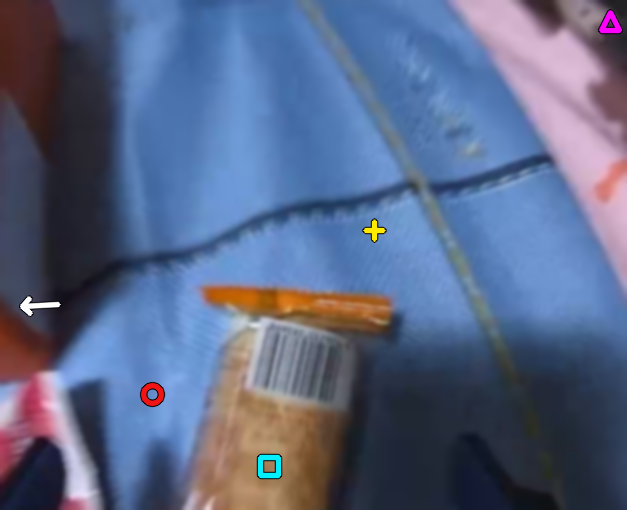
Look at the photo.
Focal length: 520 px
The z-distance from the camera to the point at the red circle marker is 0.15 meters.
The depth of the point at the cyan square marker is 0.12 meters.
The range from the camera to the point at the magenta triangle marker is 0.19 meters.
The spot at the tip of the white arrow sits 0.14 meters from the camera.
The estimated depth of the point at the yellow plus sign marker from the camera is 0.19 meters.
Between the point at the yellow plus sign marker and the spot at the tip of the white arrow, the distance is 0.12 meters.
